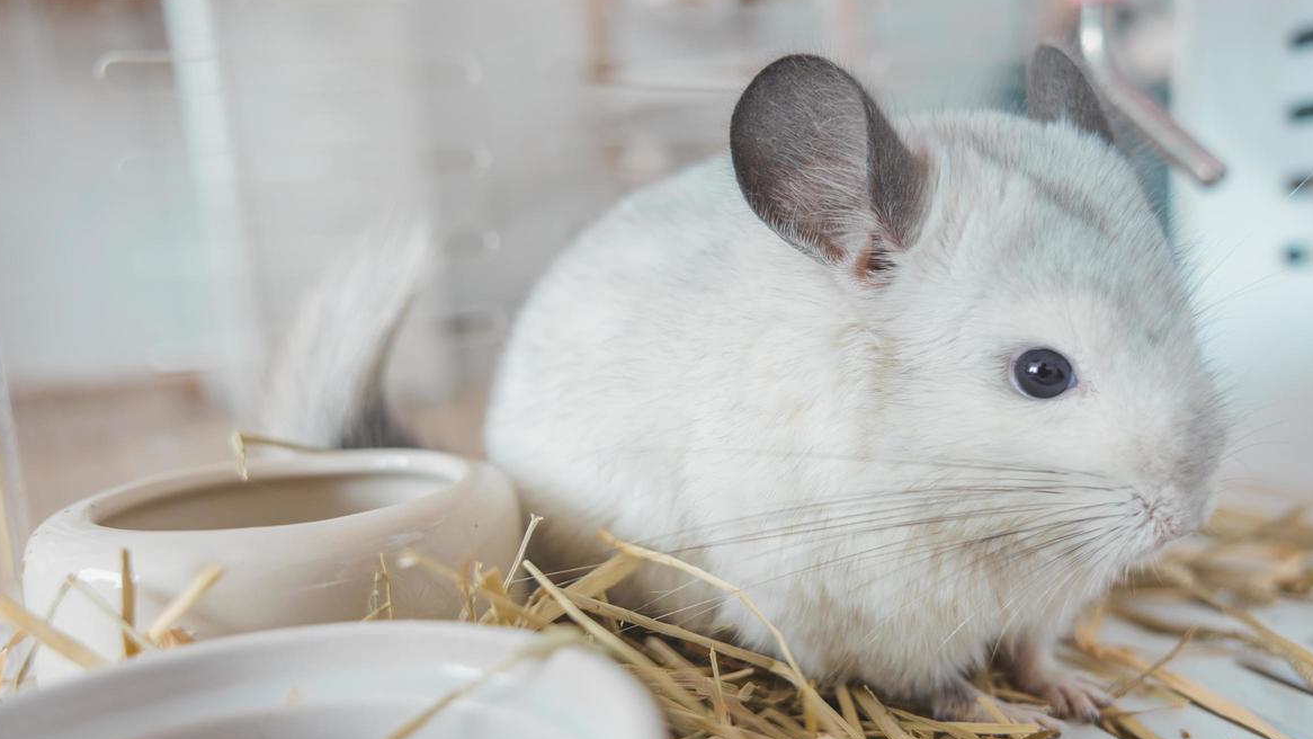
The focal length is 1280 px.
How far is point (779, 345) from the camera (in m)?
0.277
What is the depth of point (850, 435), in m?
0.269
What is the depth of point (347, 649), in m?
0.211
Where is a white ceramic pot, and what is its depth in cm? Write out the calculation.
Pixel: (269, 544)
Edges: (26, 578), (517, 509)
Apparent size = sqrt((517 - 26)**2 + (578 - 509)**2) = 496 px
Real size ~ 10.5 cm
Distance from the camera = focal length * real size / apparent size = 1280 * 10.5 / 496 = 27.1 cm
